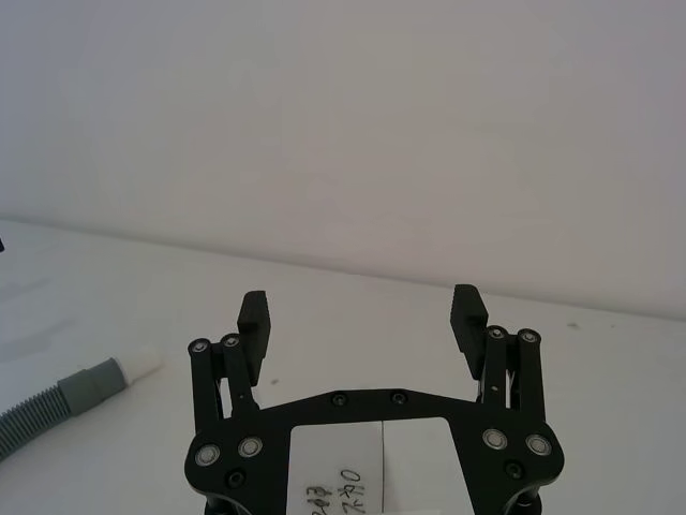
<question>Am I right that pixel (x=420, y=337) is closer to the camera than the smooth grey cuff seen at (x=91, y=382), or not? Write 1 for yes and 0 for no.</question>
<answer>0</answer>
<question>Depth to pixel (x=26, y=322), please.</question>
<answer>Depth: 475 millimetres.</answer>
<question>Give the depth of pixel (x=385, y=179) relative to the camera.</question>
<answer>Roughly 522 millimetres.</answer>
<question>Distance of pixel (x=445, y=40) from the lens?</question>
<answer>Its depth is about 433 millimetres.</answer>
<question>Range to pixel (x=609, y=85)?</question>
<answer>Roughly 428 millimetres.</answer>
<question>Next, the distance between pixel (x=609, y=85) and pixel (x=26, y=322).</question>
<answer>It comes to 682 millimetres.</answer>
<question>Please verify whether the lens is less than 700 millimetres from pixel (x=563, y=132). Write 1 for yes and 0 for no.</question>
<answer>1</answer>
